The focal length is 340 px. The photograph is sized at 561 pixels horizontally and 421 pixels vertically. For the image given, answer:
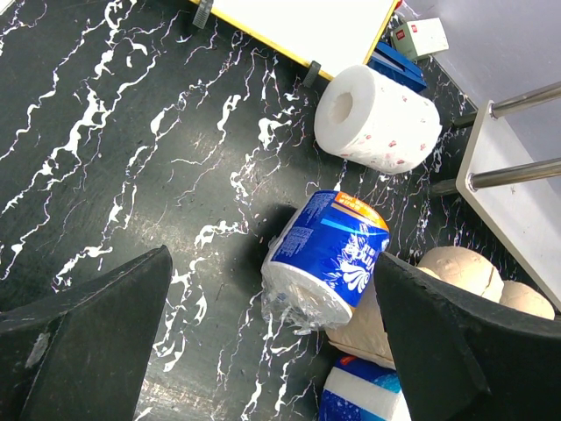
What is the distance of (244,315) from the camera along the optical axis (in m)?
0.374

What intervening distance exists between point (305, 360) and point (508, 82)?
62.2 centimetres

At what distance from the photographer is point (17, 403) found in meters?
0.066

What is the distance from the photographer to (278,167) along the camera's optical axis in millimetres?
418

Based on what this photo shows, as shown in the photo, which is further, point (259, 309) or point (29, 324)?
point (259, 309)

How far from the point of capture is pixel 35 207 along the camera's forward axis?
285 mm

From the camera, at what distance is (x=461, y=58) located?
63.2 cm

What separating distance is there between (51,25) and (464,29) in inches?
24.49

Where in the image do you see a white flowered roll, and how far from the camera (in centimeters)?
(377,117), 37.5 centimeters

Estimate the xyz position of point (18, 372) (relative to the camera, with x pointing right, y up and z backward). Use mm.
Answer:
(-47, -29, -63)

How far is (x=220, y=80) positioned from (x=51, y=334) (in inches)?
14.32

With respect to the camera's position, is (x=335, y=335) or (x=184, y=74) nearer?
(x=184, y=74)

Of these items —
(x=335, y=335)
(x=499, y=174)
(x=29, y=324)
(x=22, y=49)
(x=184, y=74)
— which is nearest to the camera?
(x=29, y=324)

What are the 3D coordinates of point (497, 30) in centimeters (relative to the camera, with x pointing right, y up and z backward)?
(37.6, 30.7, -57.1)

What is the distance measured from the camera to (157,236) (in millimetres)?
335

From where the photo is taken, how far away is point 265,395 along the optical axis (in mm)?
377

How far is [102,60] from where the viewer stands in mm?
325

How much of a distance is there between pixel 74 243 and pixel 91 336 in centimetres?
24.6

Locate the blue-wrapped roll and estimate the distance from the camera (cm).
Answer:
(329,253), 32.4 cm
